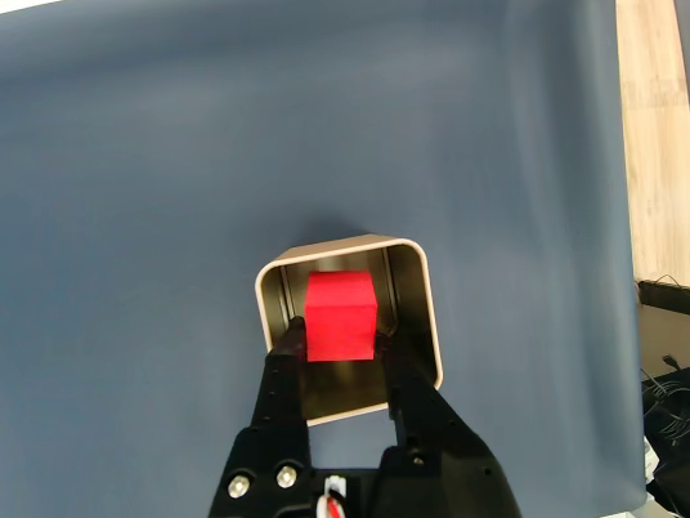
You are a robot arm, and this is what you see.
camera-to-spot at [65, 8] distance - 177 millimeters
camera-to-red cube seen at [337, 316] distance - 140 millimeters
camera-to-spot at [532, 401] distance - 237 millimeters
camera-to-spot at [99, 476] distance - 204 millimeters
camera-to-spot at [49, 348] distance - 204 millimeters
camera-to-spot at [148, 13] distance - 184 millimeters
